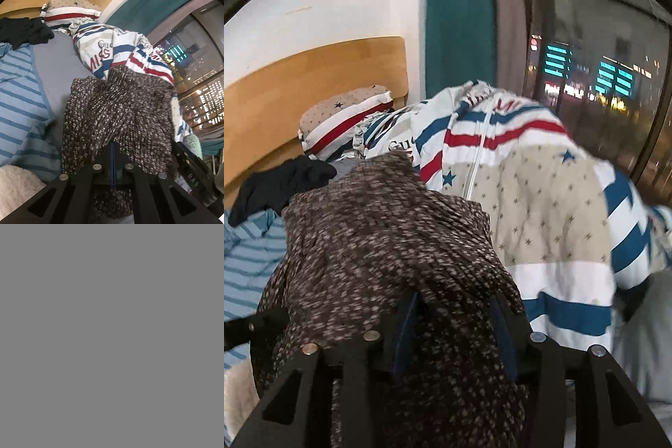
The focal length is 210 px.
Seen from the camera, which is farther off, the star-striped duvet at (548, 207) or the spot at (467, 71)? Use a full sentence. When the star-striped duvet at (548, 207) and the spot at (467, 71) are compared by camera distance, the farther is the spot at (467, 71).
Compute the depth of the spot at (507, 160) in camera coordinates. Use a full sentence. The image puts the spot at (507, 160) at a depth of 33.7 centimeters.
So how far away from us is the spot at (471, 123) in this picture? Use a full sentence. Relative to the camera, the spot at (471, 123) sits at a depth of 42.9 centimeters.
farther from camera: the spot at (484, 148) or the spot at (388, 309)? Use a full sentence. Looking at the spot at (484, 148) and the spot at (388, 309), the one further back is the spot at (484, 148).
